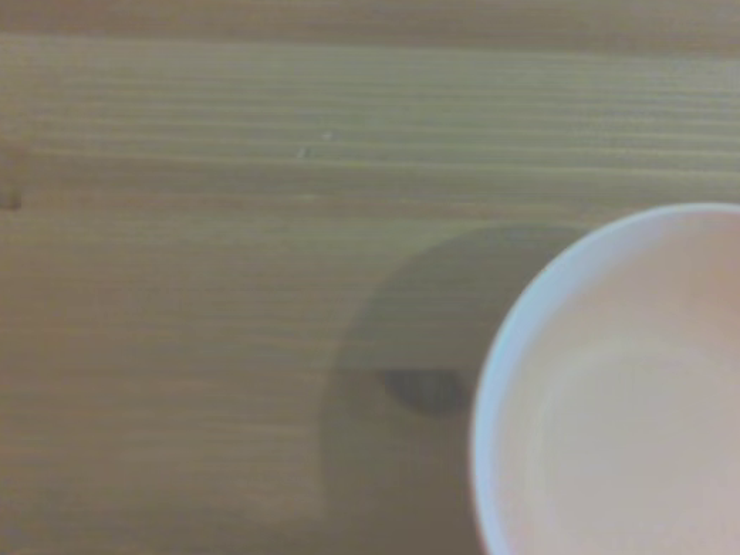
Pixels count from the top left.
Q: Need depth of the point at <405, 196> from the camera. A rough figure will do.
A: 287mm
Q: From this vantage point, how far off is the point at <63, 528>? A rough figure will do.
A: 248mm
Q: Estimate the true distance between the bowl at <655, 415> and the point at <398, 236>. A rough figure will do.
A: 97mm
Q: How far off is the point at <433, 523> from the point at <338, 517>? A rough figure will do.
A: 28mm
